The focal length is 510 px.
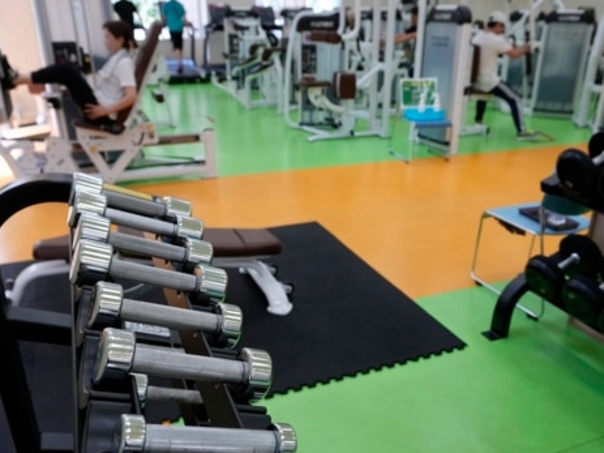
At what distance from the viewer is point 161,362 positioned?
0.59 m

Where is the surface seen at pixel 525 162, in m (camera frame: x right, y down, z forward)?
(2.44, -0.70, 5.58)

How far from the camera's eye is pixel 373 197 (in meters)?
4.41

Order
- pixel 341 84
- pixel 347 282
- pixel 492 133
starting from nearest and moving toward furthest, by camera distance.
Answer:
pixel 347 282, pixel 341 84, pixel 492 133

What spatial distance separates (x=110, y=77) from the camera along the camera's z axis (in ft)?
13.7

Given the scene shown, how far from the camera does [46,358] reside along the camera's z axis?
2310 millimetres

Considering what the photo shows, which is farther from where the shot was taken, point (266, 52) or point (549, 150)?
point (266, 52)

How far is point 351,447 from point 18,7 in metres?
5.97

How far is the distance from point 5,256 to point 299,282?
1.93 m

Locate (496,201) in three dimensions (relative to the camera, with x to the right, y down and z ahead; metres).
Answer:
(1.66, -0.21, 4.36)

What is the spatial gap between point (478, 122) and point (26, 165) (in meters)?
5.64

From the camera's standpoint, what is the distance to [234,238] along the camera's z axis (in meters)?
2.66

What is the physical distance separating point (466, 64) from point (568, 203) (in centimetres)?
335

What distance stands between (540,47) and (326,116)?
132 inches

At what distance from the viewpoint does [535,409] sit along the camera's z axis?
6.78 ft

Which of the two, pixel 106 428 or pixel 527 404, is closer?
pixel 106 428

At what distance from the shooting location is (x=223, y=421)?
65 centimetres

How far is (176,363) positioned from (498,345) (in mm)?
2208

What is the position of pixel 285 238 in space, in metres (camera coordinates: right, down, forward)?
(-0.12, 0.08, 3.62)

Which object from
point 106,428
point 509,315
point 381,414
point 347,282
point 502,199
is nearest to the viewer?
point 106,428

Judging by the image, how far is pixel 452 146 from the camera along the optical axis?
5683mm

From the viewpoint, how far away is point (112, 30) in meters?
4.02

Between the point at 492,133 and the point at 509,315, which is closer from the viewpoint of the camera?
the point at 509,315
